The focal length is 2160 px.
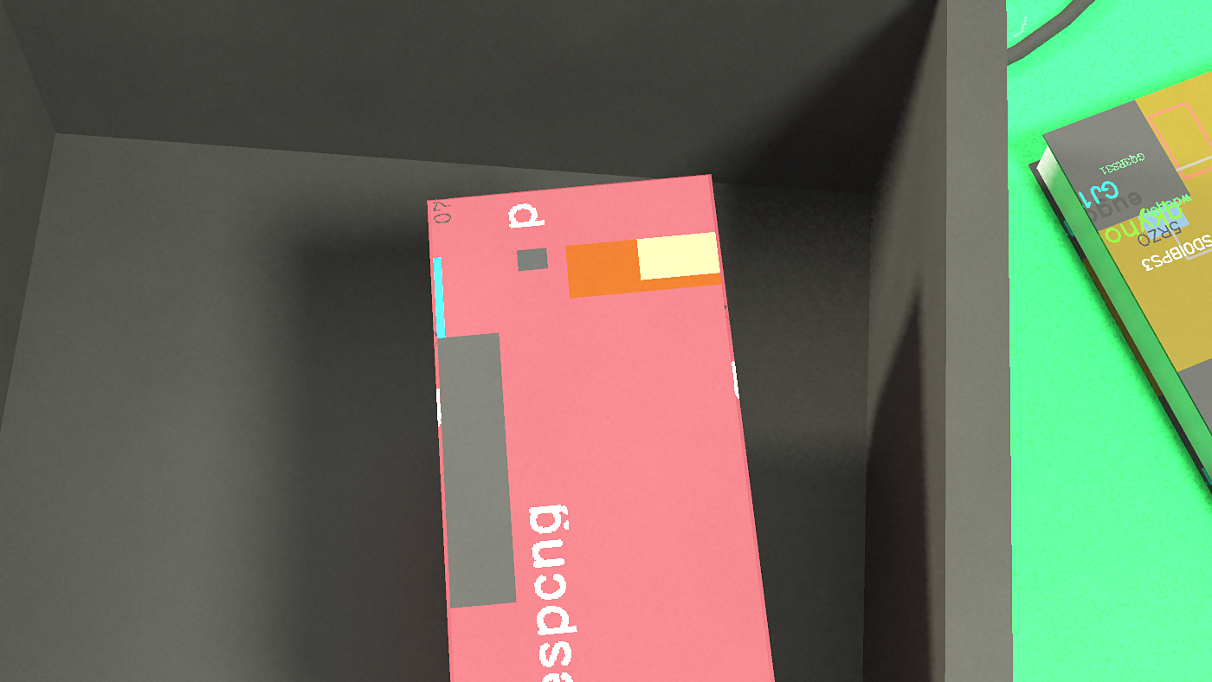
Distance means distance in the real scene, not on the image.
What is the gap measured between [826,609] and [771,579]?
0.053 ft

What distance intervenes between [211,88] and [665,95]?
123mm

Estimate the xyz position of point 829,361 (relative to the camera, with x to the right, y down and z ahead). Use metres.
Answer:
(0.062, 0.006, 0.595)

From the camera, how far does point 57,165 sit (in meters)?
0.609

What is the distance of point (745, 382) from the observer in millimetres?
592

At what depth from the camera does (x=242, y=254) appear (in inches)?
23.65

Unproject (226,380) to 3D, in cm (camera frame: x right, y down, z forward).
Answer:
(-10.3, 1.1, 58.6)

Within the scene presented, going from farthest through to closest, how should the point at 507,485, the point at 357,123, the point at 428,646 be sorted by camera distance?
1. the point at 357,123
2. the point at 428,646
3. the point at 507,485

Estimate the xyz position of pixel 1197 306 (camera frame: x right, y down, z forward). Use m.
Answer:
(0.161, -0.009, 0.588)

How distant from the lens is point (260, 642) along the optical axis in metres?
0.558

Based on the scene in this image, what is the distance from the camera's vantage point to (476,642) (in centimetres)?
43.9

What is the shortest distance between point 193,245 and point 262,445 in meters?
0.063

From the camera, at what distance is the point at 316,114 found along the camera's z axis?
593mm

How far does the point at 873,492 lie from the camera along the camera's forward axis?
565 millimetres

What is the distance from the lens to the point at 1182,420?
59.1 cm

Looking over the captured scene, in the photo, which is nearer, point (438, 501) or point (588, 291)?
point (588, 291)

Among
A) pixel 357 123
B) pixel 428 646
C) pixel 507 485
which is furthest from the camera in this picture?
pixel 357 123

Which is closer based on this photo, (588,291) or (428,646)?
(588,291)

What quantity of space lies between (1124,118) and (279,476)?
256 mm

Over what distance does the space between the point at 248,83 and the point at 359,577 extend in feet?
0.444

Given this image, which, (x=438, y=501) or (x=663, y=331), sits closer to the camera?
(x=663, y=331)

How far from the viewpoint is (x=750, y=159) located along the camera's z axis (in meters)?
0.601

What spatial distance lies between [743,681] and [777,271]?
19.5cm
